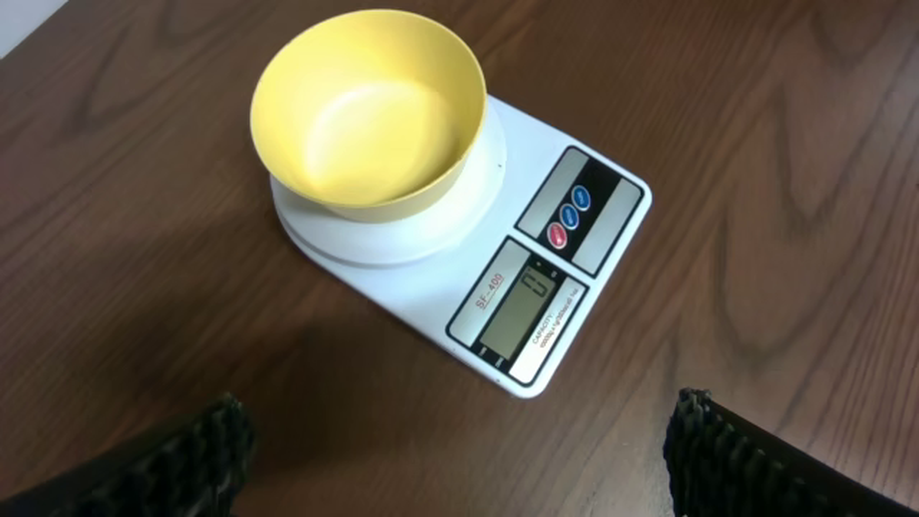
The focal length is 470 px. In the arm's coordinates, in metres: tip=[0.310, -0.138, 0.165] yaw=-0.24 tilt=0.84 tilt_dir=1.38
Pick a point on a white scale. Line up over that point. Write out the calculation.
White scale: at (486, 270)
Where the gripper would land: (480, 439)
Gap right in the picture ≈ 0.005 m
Gap up in the picture ≈ 0.089 m
Picture right, in the arm's axes = (cos(yaw), sin(yaw)) = (cos(-0.24), sin(-0.24)) = (0.971, -0.238)
Picture up, in the arm's axes = (-sin(yaw), cos(yaw)) = (0.238, 0.971)
Move = gap right × picture right + gap up × picture up = 0.005 × (0.971, -0.238) + 0.089 × (0.238, 0.971) = (0.026, 0.085) m
New position = tip + move = (0.310, -0.138) + (0.026, 0.085) = (0.336, -0.053) m
Distance to move = √(0.026² + 0.085²) = 0.089 m
Lined up to begin with (within 0.02 m)? 0.089 ≥ 0.02, so no
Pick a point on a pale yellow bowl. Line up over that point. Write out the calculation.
Pale yellow bowl: at (368, 101)
Where the gripper would land: (480, 439)
Gap right in the picture ≈ -0.065 m
Gap up in the picture ≈ 0.188 m
Picture right, in the arm's axes = (cos(yaw), sin(yaw)) = (cos(-0.24), sin(-0.24)) = (0.971, -0.238)
Picture up, in the arm's axes = (-sin(yaw), cos(yaw)) = (0.238, 0.971)
Move = gap right × picture right + gap up × picture up = -0.065 × (0.971, -0.238) + 0.188 × (0.238, 0.971) = (-0.018, 0.198) m
New position = tip + move = (0.310, -0.138) + (-0.018, 0.198) = (0.292, 0.060) m
Distance to move = √((-0.018)² + 0.198²) = 0.199 m
Lined up to begin with (within 0.02 m)? 0.199 ≥ 0.02, so no
